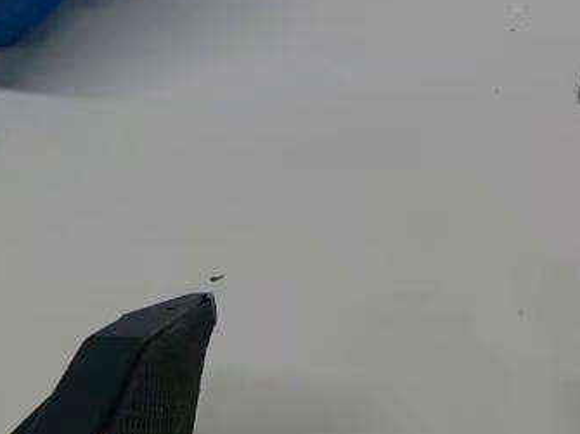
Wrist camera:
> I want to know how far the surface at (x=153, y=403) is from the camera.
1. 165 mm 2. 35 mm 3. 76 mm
3
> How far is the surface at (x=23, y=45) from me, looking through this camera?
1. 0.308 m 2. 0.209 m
2
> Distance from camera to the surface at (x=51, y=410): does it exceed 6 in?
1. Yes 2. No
2
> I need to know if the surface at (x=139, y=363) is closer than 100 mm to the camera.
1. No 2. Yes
2
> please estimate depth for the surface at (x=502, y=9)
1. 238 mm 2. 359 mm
1
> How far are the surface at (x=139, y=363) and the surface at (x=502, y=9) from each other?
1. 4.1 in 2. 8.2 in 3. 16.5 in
2
